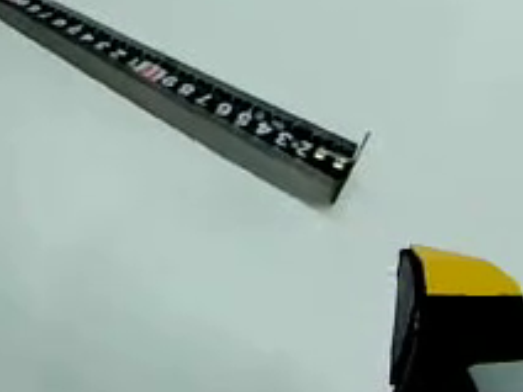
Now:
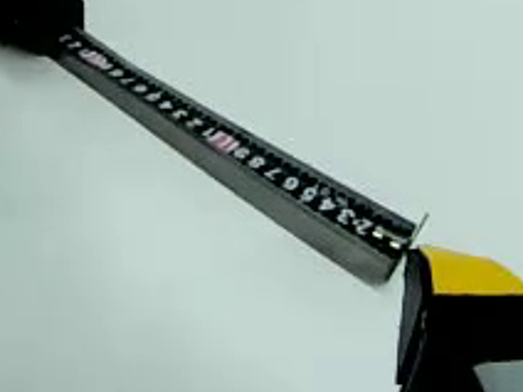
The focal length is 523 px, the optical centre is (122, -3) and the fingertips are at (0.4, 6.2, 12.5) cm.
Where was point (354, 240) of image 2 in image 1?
[294, 162]
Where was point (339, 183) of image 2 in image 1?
[273, 106]
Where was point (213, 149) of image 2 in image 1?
[140, 79]
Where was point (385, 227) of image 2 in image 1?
[326, 148]
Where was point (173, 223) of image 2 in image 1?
[104, 156]
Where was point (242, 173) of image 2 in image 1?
[172, 102]
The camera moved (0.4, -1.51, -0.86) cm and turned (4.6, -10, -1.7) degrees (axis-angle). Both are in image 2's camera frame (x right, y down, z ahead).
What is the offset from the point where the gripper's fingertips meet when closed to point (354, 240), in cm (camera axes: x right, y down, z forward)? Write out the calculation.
Match in image 1: (294, 162)
Lens distortion: too large to triangulate
Depth by eye ≈ 18.3 cm
Right of the camera ≈ 9.5 cm
Down from the camera ≈ 10.0 cm
Offset = (right, down, depth) − fingertips = (9.5, 10.0, 18.3) − (0.4, 6.2, 12.5) = (9.1, 3.8, 5.8) cm
Is that point where the fingertips would close? no
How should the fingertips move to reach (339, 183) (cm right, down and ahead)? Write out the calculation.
Match in image 1: (273, 106)
Lens distortion: too large to triangulate
Depth by eye ≈ 20.8 cm
Right of the camera ≈ 9.6 cm
Down from the camera ≈ 8.3 cm
Offset = (right, down, depth) − fingertips = (9.6, 8.3, 20.8) − (0.4, 6.2, 12.5) = (9.2, 2.1, 8.3) cm
Is that point where the fingertips would close? no
